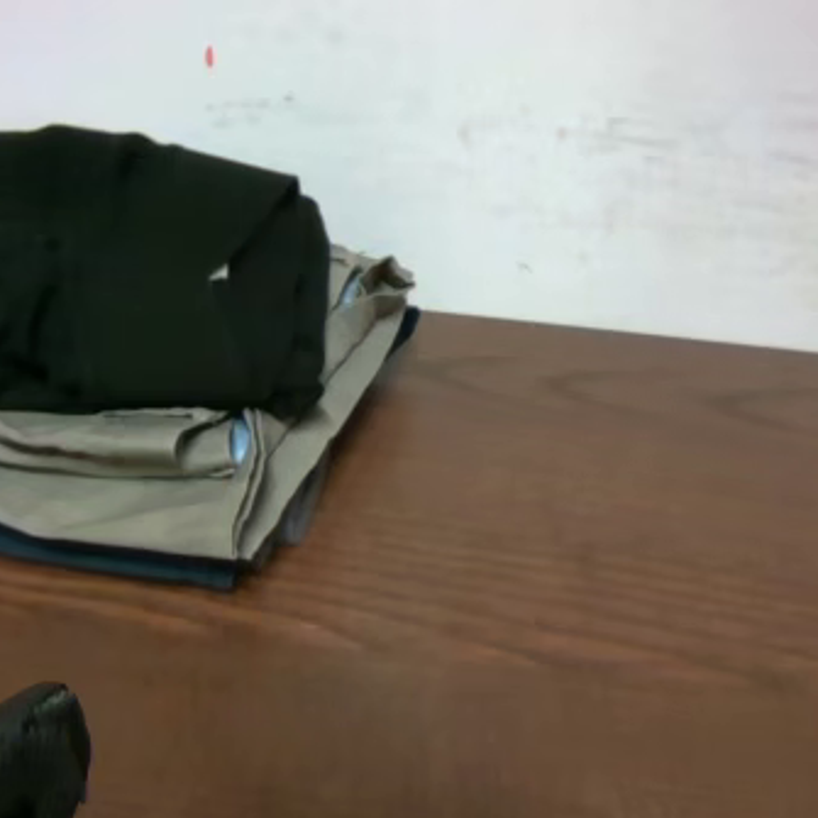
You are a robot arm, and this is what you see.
camera to the black cloth at (74,269) distance pls
Options: 35.3 cm | 83.2 cm | 127.9 cm | 54.2 cm
35.3 cm
Relative to where the hand is now, is the black cloth at (74,269) left or right?
Options: right | left
left
